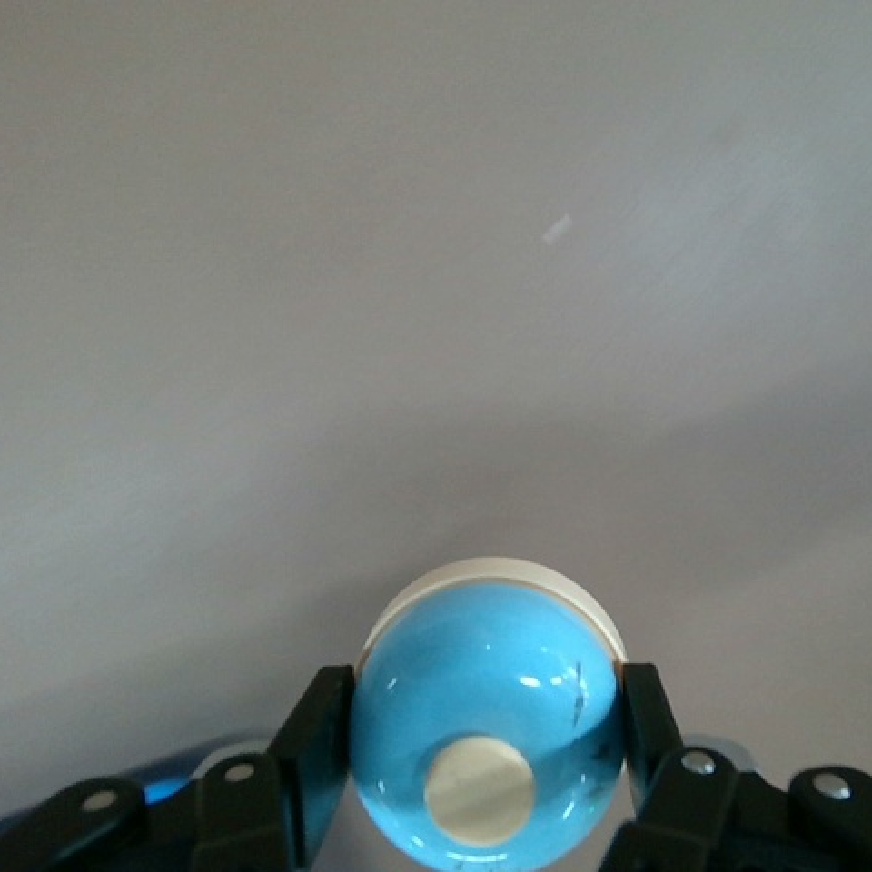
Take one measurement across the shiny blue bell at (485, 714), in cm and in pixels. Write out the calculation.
Actual size ≈ 5.3 cm
Endpoints: (351, 714), (622, 714)
Size in pixels = 622 - 351 = 271 px
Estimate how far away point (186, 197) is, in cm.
27.1
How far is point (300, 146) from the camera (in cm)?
26.7
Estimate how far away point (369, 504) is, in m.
0.28
